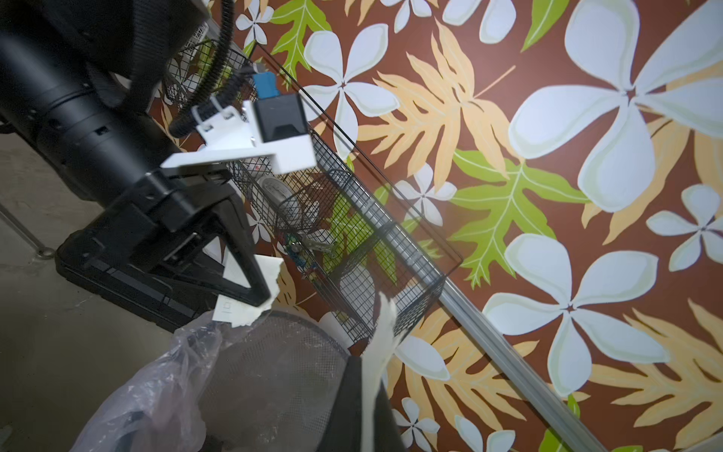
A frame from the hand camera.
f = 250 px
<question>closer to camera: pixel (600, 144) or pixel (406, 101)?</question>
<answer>pixel (600, 144)</answer>
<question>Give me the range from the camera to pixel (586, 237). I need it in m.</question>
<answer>0.355 metres</answer>
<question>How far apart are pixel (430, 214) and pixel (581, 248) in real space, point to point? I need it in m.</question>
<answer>0.212 metres</answer>
